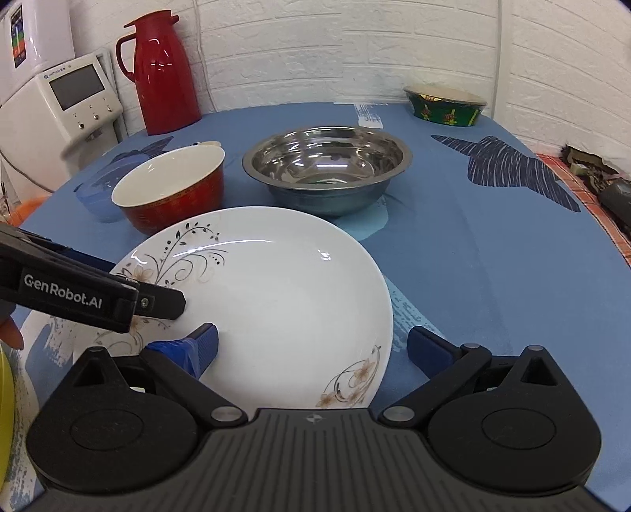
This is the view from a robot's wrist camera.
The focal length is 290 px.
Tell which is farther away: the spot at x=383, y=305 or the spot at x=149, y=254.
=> The spot at x=149, y=254
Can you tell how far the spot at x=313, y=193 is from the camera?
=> 7.9 in
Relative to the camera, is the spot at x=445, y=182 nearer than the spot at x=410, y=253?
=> No
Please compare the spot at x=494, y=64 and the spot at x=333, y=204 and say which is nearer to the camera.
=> The spot at x=333, y=204
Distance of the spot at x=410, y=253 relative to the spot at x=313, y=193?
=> 3.2 in
